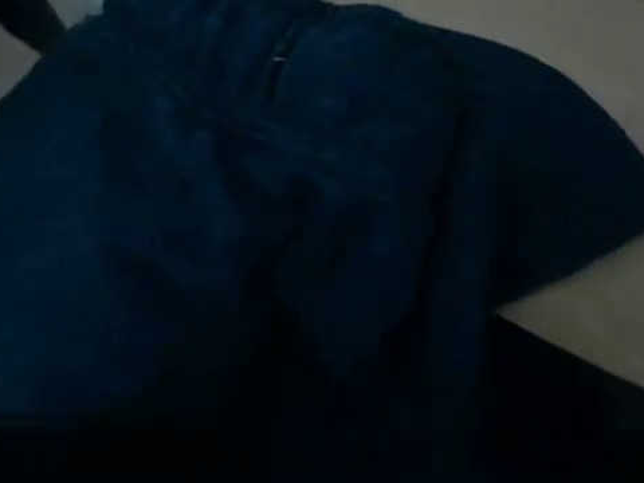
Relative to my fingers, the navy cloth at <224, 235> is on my left.
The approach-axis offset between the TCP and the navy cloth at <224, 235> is 0.2 in.
